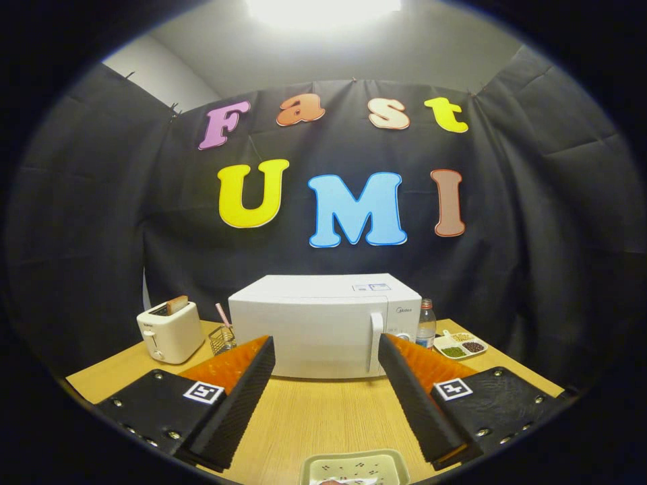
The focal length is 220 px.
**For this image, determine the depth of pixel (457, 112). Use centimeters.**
72.3 centimetres

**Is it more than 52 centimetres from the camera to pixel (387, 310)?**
no

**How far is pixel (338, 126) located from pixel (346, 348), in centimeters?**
88.8 centimetres

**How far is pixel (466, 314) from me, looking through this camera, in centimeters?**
70.7 centimetres

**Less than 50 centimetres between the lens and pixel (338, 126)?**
no

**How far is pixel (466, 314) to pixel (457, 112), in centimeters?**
105.5 centimetres

